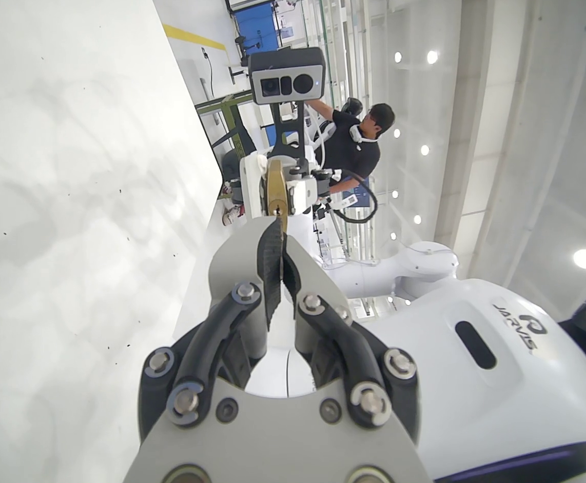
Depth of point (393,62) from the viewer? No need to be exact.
approximately 483 cm
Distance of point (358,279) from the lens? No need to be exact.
approximately 56 cm
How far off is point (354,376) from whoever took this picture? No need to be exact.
approximately 6 cm
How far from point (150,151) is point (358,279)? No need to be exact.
approximately 48 cm
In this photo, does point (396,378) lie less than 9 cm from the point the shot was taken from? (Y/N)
Y
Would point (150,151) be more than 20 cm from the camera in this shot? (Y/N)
Y
